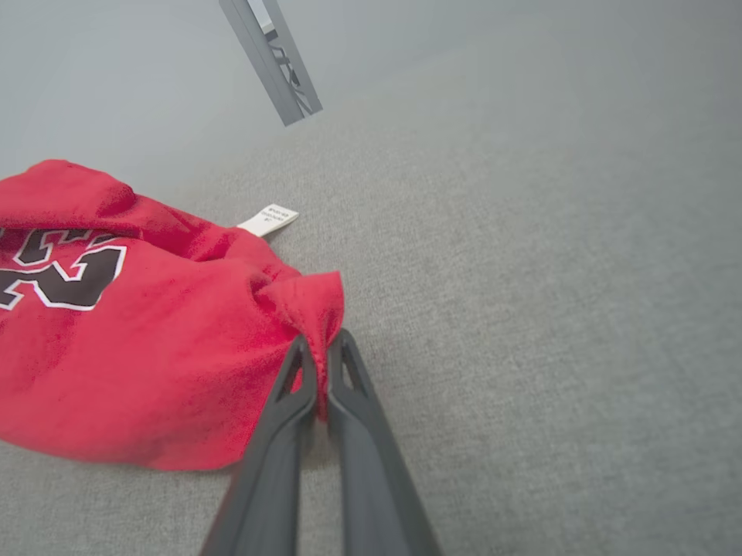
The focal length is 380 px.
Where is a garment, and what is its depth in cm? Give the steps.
Position in the image: (120, 313)
Edge pixels: (65, 456), (151, 199)
Size in the image = sqrt((151 - 65)**2 + (456 - 199)**2) = 271 px
True size ~ 13.4 cm
Distance from the camera = focal length * true size / size in the image = 380 * 13.4 / 271 = 18.8 cm
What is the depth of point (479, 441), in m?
0.113
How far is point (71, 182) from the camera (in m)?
0.222
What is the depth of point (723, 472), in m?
0.085
